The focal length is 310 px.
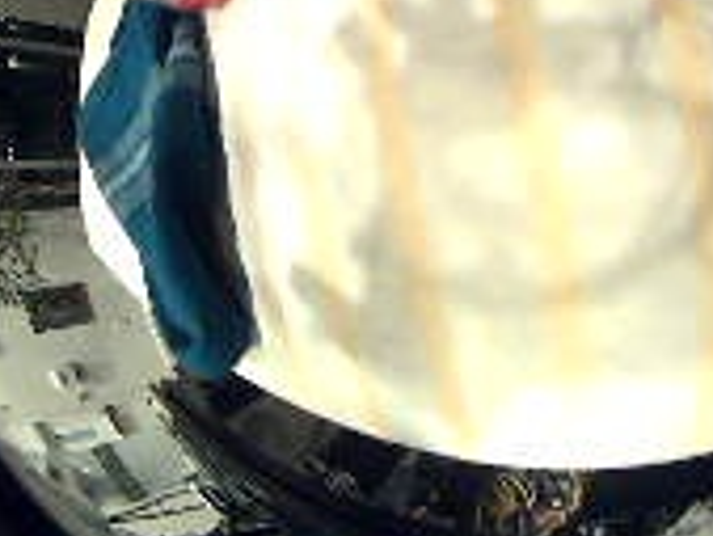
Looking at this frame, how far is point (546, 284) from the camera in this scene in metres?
0.120

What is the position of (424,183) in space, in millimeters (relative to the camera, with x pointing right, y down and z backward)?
(29, -36, -137)

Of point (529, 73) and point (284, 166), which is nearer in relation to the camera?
point (529, 73)

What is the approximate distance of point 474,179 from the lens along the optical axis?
12.1 centimetres

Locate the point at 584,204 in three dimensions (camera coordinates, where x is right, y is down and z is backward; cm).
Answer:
(8.3, -1.7, -9.8)

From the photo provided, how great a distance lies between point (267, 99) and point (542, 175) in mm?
172

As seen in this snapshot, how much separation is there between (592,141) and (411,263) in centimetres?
9.9

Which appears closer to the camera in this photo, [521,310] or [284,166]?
[521,310]

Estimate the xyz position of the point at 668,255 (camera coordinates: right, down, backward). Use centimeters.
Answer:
(11.1, 0.9, -8.5)

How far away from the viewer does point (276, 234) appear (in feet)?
0.716

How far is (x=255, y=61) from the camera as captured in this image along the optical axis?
0.190 m

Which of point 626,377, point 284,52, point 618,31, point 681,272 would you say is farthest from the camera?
point 284,52

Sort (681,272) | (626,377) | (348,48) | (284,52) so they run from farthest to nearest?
(284,52)
(348,48)
(626,377)
(681,272)

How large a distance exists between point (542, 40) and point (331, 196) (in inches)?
5.17

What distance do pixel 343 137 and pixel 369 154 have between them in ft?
0.061

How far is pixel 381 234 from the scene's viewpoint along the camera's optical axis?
6.36 inches

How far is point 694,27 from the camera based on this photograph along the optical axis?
0.143 ft

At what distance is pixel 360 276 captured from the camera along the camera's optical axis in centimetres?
18.0

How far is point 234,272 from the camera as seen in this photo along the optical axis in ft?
0.842

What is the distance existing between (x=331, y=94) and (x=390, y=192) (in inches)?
2.44

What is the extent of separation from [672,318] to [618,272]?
0.109 ft

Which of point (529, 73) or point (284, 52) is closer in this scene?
point (529, 73)

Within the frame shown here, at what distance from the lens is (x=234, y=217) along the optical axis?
0.818ft
